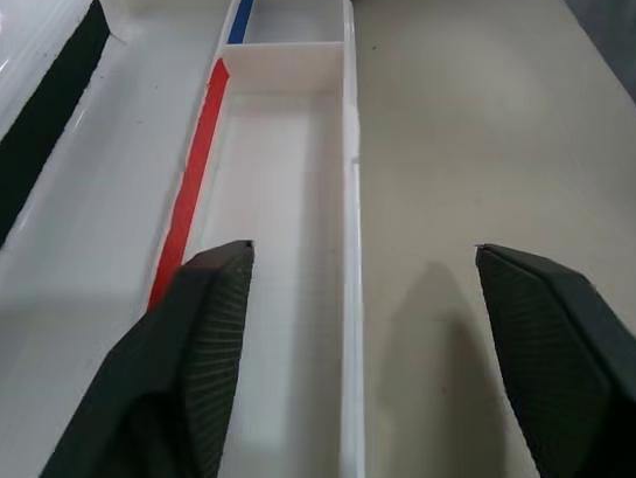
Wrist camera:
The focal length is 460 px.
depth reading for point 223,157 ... 133 mm
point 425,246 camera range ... 116 mm
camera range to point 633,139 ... 141 mm
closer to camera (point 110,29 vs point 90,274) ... Point 90,274
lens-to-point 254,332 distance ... 103 mm
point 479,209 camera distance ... 123 mm
